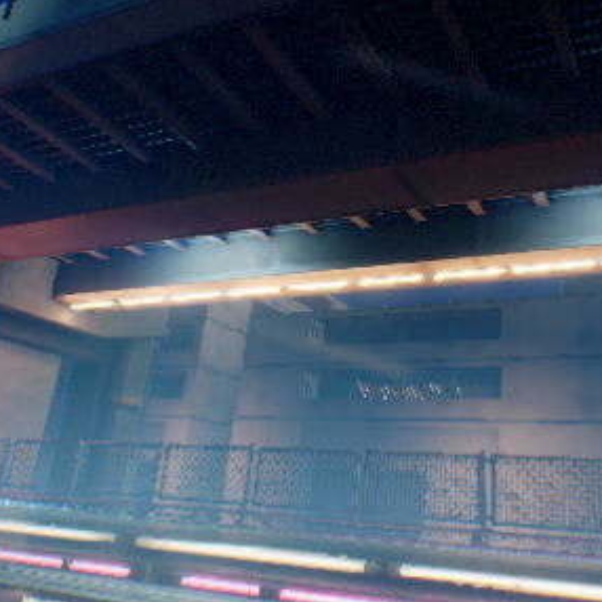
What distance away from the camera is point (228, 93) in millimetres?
14414

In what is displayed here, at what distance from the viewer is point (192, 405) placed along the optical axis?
42038 mm

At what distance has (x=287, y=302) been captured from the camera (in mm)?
51222

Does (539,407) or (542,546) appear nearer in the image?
(542,546)

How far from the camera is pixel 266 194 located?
1559cm

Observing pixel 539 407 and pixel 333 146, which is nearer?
pixel 333 146

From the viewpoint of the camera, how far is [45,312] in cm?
2627

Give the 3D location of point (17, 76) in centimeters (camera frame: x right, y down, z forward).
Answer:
(-610, -499, 1519)

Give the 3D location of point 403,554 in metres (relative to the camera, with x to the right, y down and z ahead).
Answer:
(0.76, 1.78, 4.94)

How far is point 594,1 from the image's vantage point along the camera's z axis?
10.4m

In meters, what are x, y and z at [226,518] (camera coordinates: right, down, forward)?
(-1.36, 4.20, 14.02)

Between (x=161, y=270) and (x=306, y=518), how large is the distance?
13.0 m

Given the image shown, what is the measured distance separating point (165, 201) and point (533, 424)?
2191cm

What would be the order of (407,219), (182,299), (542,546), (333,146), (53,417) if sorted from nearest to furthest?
1. (542,546)
2. (333,146)
3. (407,219)
4. (182,299)
5. (53,417)

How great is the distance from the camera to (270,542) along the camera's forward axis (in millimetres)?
5541

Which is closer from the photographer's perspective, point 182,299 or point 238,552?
point 238,552

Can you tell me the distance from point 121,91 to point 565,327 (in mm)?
24167

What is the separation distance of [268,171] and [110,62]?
12.9 ft

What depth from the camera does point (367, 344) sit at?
3716 cm

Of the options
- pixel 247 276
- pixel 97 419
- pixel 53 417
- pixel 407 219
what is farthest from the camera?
pixel 53 417

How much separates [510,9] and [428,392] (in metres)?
26.7

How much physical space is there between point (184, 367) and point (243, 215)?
2747cm

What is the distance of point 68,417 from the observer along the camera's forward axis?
3050 cm
